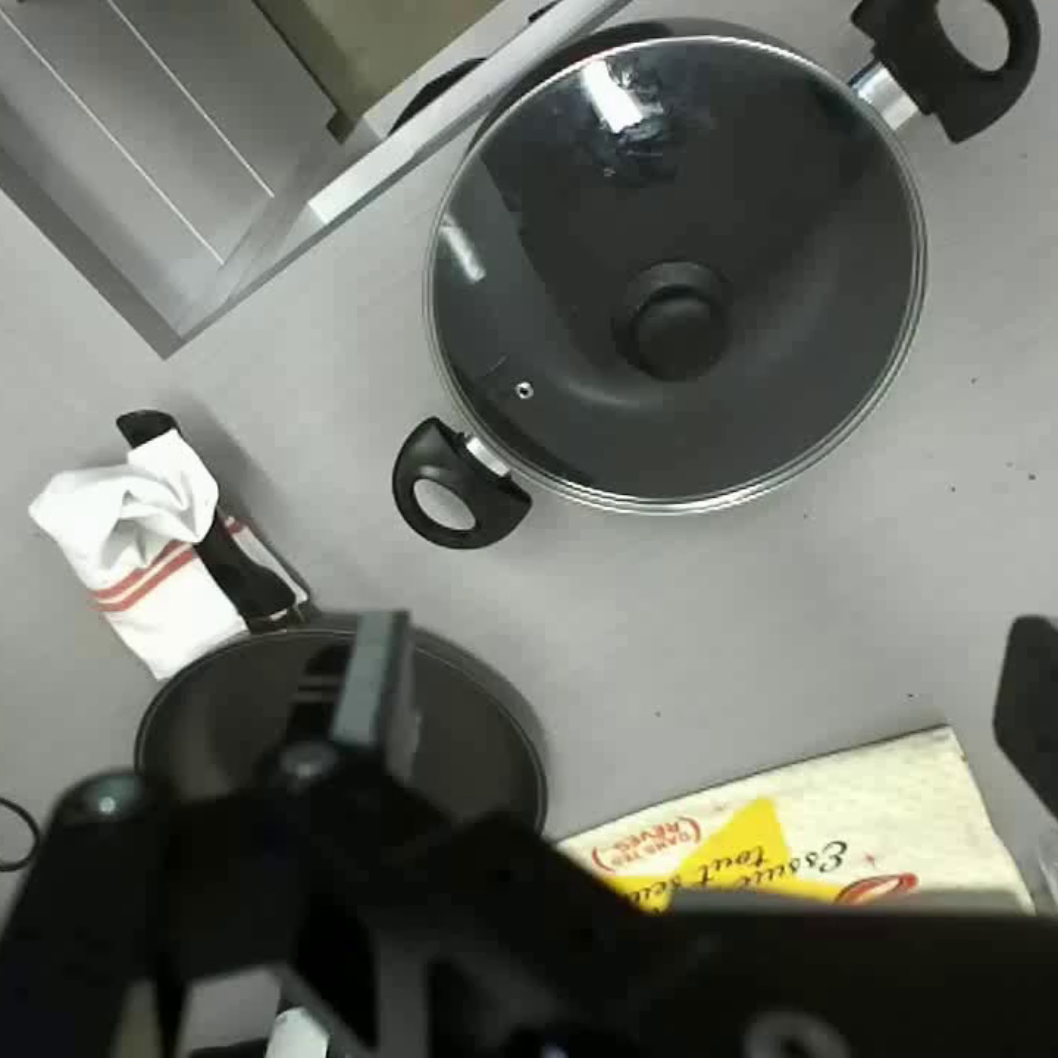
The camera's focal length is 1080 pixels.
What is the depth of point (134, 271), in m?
0.761
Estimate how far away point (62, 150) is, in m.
0.793
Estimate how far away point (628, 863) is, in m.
0.899
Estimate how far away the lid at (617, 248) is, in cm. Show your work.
Real size ≈ 24.0 cm
Endpoints: (453, 185), (899, 358)
Size in pixels = √((899 − 453)² + (358 − 185)²) = 478 px
Depth = focal length × real size ÷ size in pixels = 1080 × 24.0 ÷ 478 = 54.2 cm
